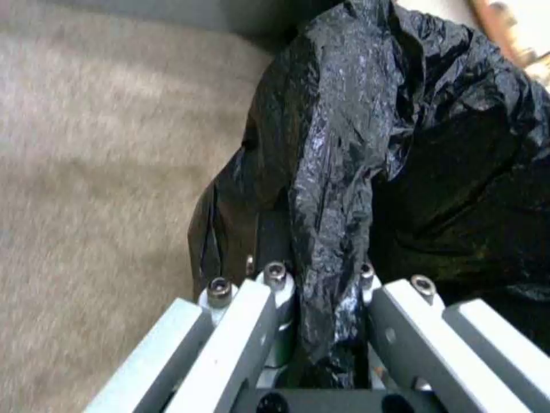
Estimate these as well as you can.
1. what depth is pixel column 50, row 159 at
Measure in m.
about 0.323 metres
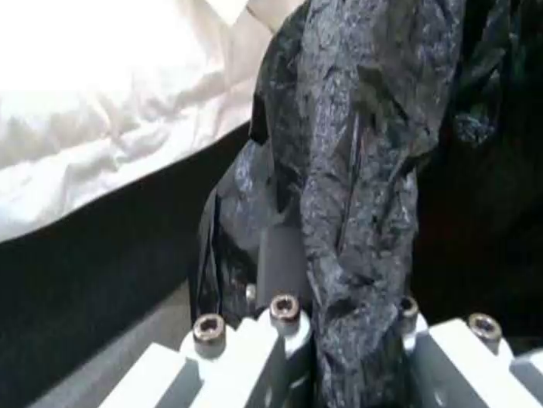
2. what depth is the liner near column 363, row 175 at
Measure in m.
about 0.100 metres
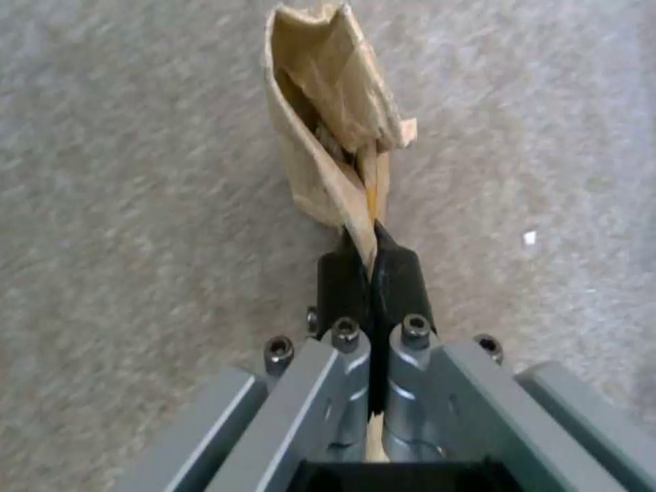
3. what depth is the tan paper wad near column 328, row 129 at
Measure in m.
about 0.122 metres
